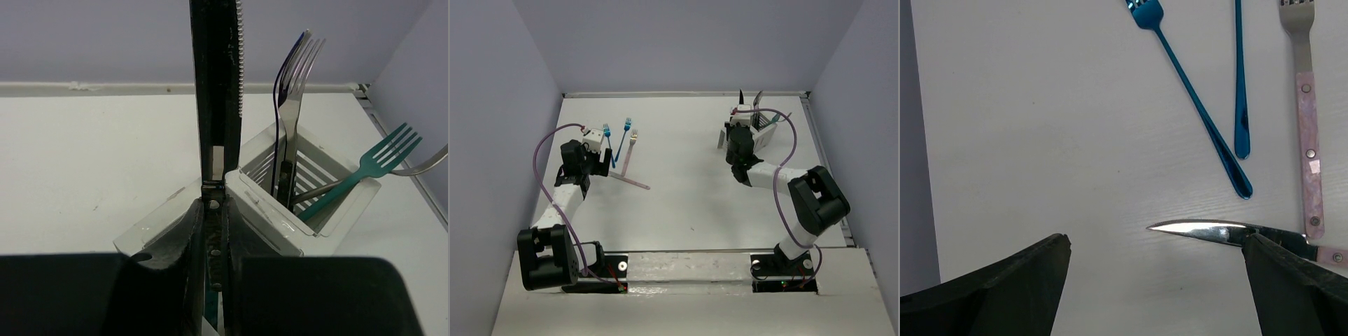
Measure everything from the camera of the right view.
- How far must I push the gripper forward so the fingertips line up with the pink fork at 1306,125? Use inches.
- It's 4.0 in.
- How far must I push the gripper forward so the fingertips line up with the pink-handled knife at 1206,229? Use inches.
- It's 2.1 in.
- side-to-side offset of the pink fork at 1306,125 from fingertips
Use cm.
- Best guess: 10.3 cm to the right.
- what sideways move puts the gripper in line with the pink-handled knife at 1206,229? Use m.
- Just about 0.035 m to the right.
